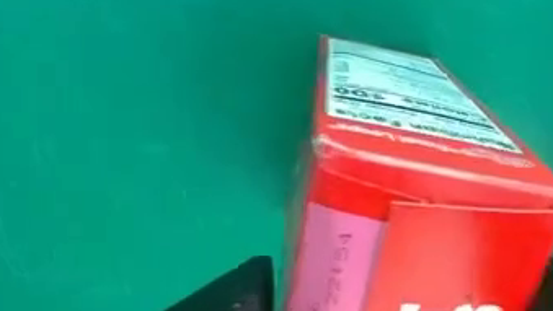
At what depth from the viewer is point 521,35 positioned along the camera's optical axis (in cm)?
18.0

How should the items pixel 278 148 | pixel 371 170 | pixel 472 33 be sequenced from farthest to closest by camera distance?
pixel 278 148 → pixel 472 33 → pixel 371 170

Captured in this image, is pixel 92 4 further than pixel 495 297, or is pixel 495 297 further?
pixel 92 4

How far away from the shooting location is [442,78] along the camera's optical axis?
150 mm

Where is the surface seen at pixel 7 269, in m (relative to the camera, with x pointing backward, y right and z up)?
(-0.236, -0.109, -0.048)

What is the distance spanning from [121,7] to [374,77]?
0.104 metres

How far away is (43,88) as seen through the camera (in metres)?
0.207

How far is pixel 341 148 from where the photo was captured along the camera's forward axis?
3.03 inches

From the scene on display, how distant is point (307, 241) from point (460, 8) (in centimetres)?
13.2

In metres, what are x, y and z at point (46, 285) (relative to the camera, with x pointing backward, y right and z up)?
(-0.237, -0.095, -0.055)

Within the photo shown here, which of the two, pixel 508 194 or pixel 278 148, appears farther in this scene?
pixel 278 148

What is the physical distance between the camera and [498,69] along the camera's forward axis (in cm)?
18.5

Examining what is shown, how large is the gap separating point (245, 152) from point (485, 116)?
11.1 centimetres

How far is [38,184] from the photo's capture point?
0.723ft

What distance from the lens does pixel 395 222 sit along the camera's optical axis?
0.078 m

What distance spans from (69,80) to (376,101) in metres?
0.136

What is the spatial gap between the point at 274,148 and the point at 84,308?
0.367 feet

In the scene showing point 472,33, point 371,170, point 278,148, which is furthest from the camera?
point 278,148

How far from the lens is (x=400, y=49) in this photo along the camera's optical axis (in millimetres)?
187

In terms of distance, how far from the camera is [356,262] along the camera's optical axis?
0.081 metres

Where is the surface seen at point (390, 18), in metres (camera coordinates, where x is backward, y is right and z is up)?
(-0.184, 0.040, 0.048)

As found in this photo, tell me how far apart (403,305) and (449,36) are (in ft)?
0.419
